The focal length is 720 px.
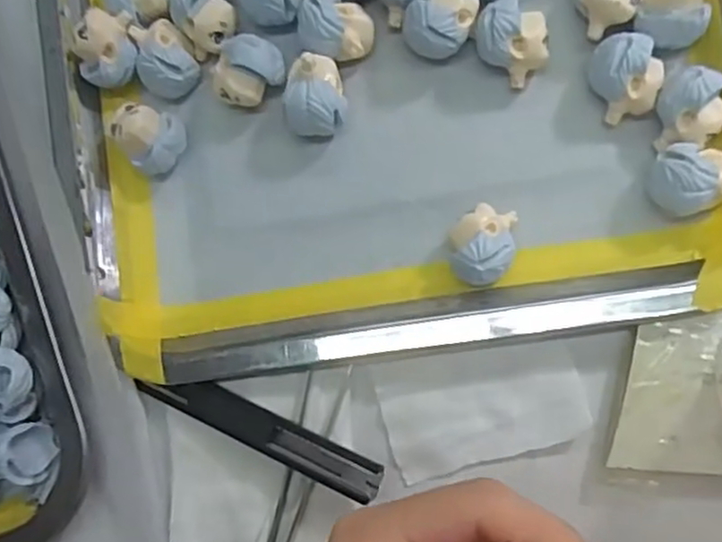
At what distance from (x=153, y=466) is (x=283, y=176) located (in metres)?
0.125

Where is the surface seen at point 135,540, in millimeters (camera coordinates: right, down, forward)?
(-88, 105, 277)

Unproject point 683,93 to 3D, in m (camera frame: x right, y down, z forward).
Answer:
(0.108, -0.059, 0.242)

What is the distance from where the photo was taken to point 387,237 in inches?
10.91

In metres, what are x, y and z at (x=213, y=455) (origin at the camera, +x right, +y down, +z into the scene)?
(-0.057, 0.072, 0.276)

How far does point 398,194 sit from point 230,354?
0.287ft

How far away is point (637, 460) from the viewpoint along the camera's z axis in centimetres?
24.8

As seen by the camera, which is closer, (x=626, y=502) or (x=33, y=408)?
(x=626, y=502)

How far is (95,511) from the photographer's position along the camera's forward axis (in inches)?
10.99

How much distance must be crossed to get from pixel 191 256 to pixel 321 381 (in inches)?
2.92

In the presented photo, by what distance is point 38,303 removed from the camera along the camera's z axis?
0.280 m

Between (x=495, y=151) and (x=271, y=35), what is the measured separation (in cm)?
9.9

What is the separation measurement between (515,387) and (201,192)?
0.145 m

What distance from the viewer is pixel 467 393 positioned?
266mm

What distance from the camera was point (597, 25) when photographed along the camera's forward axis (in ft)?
0.839

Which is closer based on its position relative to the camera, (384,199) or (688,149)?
(688,149)

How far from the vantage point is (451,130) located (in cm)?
27.3

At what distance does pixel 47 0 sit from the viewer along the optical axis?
299 millimetres

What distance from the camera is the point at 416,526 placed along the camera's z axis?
189mm

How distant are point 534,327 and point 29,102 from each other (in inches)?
8.46
